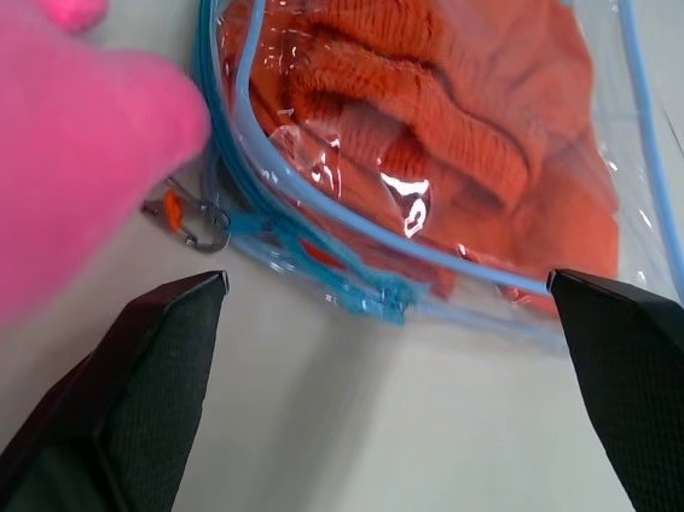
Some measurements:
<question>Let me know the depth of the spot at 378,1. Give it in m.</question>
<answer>0.131 metres</answer>
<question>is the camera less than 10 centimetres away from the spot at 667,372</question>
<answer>yes</answer>
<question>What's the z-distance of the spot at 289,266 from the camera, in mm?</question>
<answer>144 millimetres</answer>
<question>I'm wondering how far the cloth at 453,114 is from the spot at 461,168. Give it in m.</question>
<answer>0.016 metres</answer>
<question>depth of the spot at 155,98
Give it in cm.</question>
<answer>10.1 centimetres</answer>
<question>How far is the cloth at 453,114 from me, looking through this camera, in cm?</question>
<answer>13.9 centimetres</answer>
